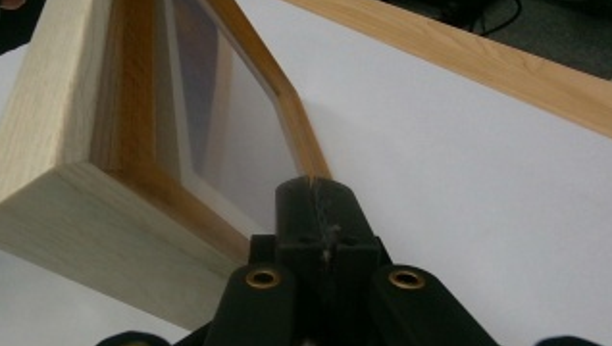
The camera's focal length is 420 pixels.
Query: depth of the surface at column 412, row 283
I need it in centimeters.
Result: 7.3 cm.
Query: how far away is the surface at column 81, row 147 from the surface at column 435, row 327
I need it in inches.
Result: 2.4 in.
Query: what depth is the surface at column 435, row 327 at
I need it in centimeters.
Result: 6.0 cm.
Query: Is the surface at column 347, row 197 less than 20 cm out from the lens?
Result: Yep.
